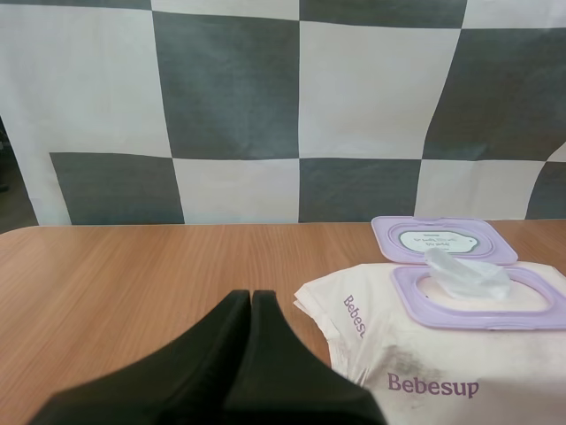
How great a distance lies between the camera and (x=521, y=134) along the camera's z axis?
1.320 ft

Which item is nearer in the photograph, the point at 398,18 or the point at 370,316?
the point at 370,316

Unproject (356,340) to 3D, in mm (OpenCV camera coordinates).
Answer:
(46, 87, 232)

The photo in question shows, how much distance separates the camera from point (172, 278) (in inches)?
14.11

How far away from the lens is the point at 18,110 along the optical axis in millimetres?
394

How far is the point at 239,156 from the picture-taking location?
0.42 m

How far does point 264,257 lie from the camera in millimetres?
393

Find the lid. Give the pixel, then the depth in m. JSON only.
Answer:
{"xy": [442, 240], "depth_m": 0.299}

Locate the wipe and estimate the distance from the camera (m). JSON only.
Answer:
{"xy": [466, 274], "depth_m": 0.243}

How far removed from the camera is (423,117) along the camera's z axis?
1.299ft

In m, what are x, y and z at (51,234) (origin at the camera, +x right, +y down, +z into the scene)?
(-0.303, 0.029, 0.435)

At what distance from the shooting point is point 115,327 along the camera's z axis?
30.0 centimetres

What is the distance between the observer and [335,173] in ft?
1.44

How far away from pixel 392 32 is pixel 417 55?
3.6 cm

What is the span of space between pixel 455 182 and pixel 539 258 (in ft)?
0.42

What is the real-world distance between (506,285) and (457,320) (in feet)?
0.18

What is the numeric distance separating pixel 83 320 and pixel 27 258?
0.15 m

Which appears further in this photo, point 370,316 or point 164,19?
point 164,19

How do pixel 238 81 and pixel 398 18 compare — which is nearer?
pixel 398 18
